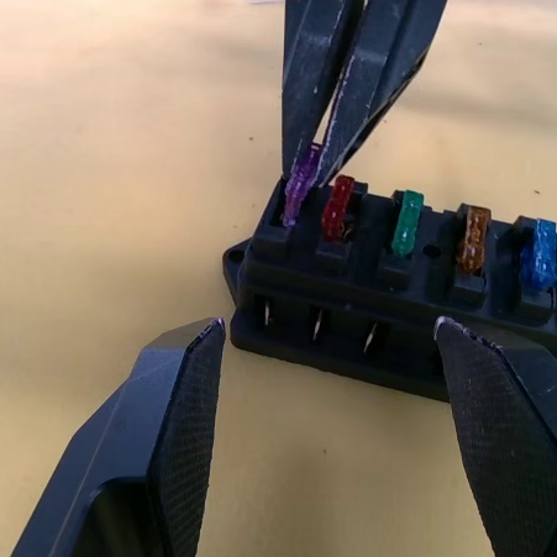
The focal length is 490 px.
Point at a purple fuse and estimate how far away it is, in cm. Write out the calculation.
Location: (304, 172)
Edge pixels: (282, 222), (318, 143)
Size in pixels = √((318 - 282)² + (222 - 143)²) = 87 px
Actual size ≈ 2.1 cm
Depth = focal length × actual size / size in pixels = 490 × 2.1 / 87 = 11.8 cm
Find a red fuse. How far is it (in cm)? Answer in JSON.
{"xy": [335, 210], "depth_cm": 11.7}
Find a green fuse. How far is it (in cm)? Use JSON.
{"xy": [403, 241], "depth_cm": 11.6}
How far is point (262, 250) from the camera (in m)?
0.119
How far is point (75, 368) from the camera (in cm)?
12.9
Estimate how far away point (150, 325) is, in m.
0.138
